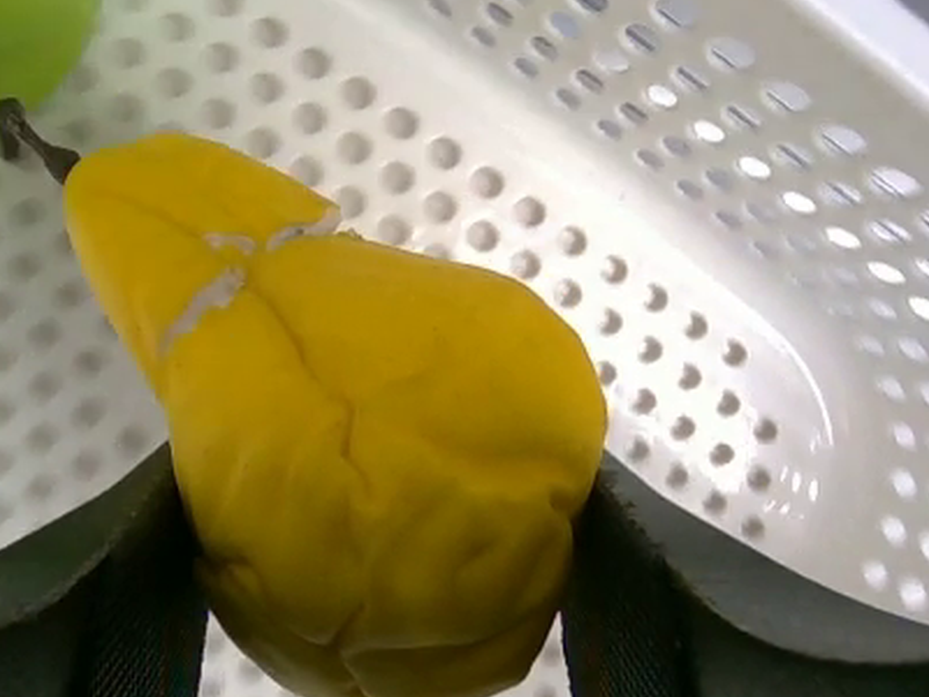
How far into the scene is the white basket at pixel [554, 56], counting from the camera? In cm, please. 18.0 cm.
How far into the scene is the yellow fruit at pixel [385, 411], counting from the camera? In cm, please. 11.0 cm.
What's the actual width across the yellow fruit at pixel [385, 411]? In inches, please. 2.1 in.
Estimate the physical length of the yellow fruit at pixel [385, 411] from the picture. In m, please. 0.079 m.
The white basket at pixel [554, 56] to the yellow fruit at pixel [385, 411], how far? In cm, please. 10.3 cm.
